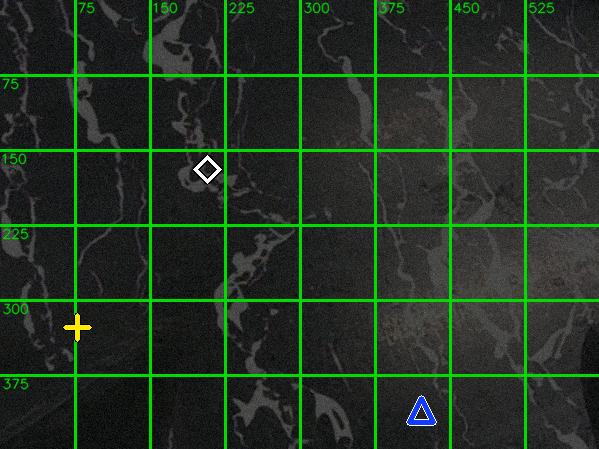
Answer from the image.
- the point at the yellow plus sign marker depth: 35.5 cm
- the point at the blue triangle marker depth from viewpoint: 31.1 cm
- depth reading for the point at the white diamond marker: 36.8 cm
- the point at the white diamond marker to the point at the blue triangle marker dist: 16.7 cm
